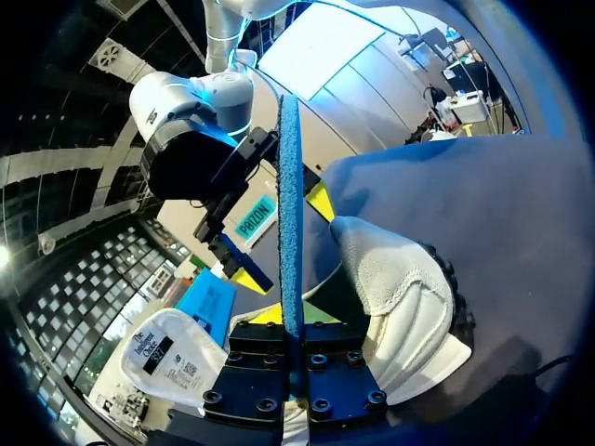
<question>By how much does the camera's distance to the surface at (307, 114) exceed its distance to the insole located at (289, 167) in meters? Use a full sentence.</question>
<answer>The surface at (307, 114) is farther from the camera than the insole located at (289, 167) by 1.73 metres.</answer>
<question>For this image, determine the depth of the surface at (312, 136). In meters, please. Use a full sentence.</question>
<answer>The camera is separated from the surface at (312, 136) by 1.88 metres.</answer>
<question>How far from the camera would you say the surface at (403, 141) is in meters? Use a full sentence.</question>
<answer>The estimated depth of the surface at (403, 141) from the camera is 1.98 metres.</answer>
